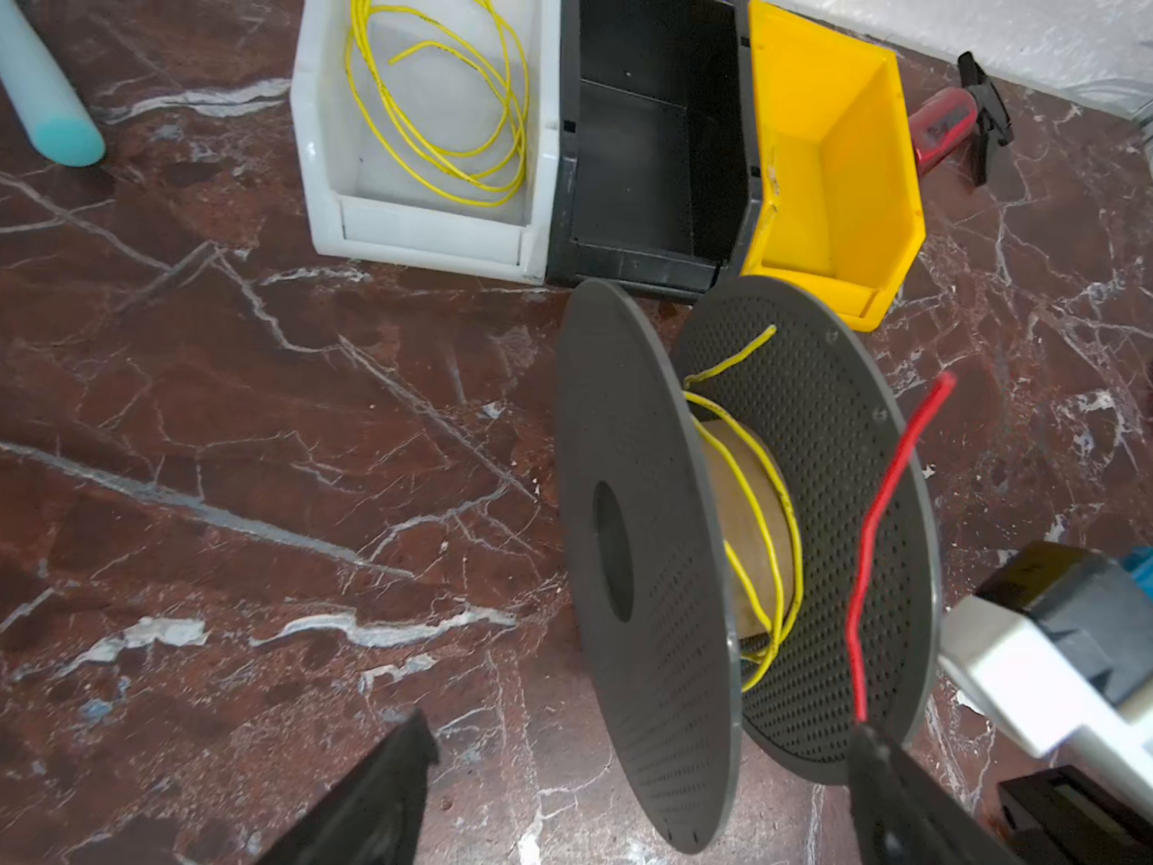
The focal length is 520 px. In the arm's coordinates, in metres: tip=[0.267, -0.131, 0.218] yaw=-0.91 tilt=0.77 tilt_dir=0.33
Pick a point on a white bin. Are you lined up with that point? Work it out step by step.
White bin: at (317, 160)
Spot straight below the gripper: (518, 653)
Error right in the image ≈ -0.114 m
Error up in the image ≈ 0.220 m
Image right, in the arm's axes = (cos(yaw), sin(yaw)) = (cos(-0.91), sin(-0.91)) = (0.614, -0.790)
Image up, in the arm's axes = (-sin(yaw), cos(yaw)) = (0.790, 0.614)
Move = error right × image right + error up × image up = -0.114 × (0.614, -0.790) + 0.220 × (0.790, 0.614) = (0.104, 0.225) m
Goal = tip + move = (0.267, -0.131) + (0.104, 0.225) = (0.371, 0.094) m
Length of the move = √(0.104² + 0.225²) = 0.248 m
Lined up (within 0.02 m)? 0.248 ≥ 0.02, so no
